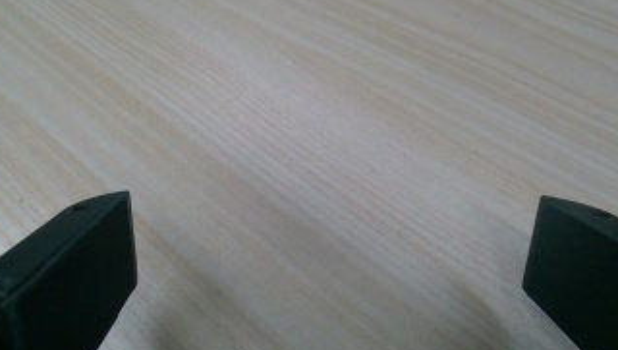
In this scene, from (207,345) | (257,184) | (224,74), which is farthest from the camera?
(224,74)

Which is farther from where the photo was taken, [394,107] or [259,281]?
[394,107]

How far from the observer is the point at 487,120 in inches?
5.45

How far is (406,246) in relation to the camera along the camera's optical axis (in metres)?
0.116

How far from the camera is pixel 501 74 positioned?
14.9cm

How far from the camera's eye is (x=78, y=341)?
0.204 feet

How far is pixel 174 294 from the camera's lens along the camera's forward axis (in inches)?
4.25

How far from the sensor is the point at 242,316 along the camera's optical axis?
10.6 cm

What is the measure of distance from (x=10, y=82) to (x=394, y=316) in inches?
5.82

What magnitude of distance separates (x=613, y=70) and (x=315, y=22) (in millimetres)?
106

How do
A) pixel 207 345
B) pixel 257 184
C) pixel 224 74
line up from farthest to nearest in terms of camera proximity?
pixel 224 74, pixel 257 184, pixel 207 345

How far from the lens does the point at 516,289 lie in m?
0.112

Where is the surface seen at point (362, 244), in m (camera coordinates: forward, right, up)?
(0.116, 0.014, -0.019)

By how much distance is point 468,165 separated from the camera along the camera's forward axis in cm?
13.0

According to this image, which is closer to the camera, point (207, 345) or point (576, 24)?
point (207, 345)

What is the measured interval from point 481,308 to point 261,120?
83 mm

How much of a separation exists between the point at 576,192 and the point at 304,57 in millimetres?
96

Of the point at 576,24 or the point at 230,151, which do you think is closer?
the point at 230,151

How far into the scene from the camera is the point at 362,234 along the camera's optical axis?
11.7 centimetres

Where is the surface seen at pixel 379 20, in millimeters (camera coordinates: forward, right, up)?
(161, 27, 59)

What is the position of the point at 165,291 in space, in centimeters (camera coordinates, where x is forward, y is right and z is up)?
(10.8, -3.8, -3.1)

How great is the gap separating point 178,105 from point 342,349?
9.1 centimetres

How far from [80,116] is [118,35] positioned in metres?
0.038
